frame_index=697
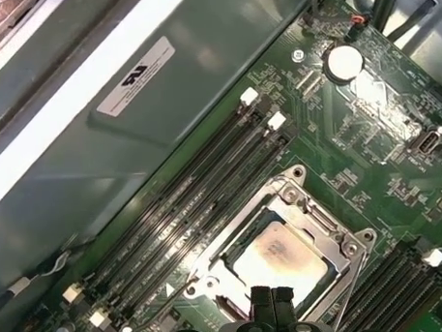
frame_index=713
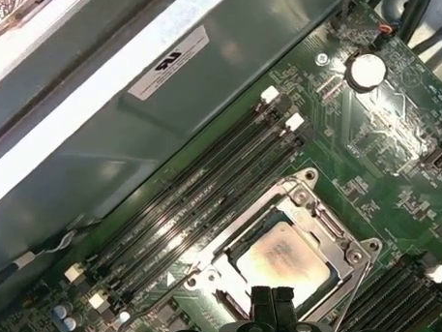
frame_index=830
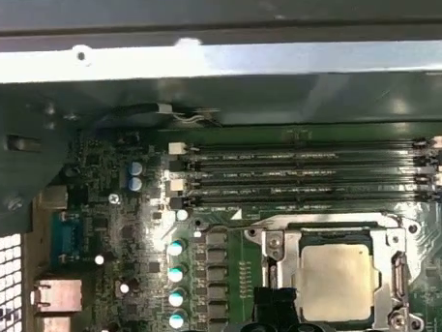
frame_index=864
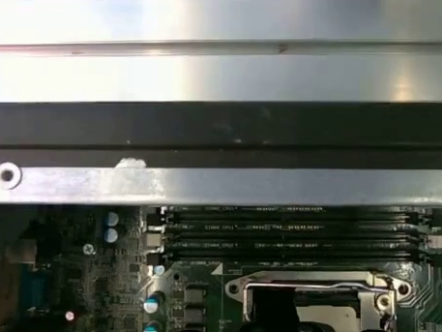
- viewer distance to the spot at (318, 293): 8.1 inches
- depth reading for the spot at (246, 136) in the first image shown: 8.8 inches
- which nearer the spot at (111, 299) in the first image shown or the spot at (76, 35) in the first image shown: the spot at (76, 35) in the first image shown
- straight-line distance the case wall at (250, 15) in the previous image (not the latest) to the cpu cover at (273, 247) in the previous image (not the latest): 6.4 inches
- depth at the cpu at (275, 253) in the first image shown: 8.6 inches
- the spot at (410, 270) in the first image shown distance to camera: 8.4 inches
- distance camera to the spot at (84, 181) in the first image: 6.2 inches
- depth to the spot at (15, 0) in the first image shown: 10.2 inches
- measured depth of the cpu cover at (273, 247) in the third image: 8.6 inches
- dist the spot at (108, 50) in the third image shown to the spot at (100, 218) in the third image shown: 6.7 inches
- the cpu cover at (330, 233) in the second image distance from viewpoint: 8.6 inches
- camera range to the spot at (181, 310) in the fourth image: 8.5 inches
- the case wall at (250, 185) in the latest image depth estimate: 2.7 inches
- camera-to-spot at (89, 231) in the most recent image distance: 8.8 inches
